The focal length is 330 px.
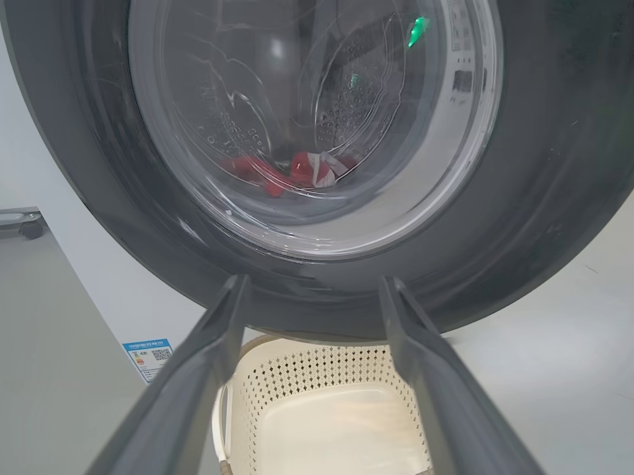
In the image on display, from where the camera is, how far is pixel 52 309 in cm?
69.8

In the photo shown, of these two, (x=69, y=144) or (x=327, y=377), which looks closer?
(x=69, y=144)

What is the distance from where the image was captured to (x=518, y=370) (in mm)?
553

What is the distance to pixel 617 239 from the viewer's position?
2.825 ft

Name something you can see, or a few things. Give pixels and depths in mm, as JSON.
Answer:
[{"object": "clothes", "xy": [301, 171], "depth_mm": 430}]

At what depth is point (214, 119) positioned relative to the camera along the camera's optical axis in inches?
14.15

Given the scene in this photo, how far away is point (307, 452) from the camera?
1.490 feet

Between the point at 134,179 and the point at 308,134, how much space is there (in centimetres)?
20.5

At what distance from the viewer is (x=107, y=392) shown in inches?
21.17

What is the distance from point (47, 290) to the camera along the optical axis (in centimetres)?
74.5

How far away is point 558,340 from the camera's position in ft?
1.99

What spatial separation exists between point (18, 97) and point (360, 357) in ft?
1.67

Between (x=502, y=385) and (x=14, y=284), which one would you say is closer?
(x=502, y=385)

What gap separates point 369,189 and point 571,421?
483 mm

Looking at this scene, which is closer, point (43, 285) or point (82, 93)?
point (82, 93)

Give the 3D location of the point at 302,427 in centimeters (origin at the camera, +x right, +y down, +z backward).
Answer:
(-2.1, 28.5, -48.2)

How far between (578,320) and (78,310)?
1.06m

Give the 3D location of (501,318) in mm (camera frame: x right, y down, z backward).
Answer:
(380, 169, -652)
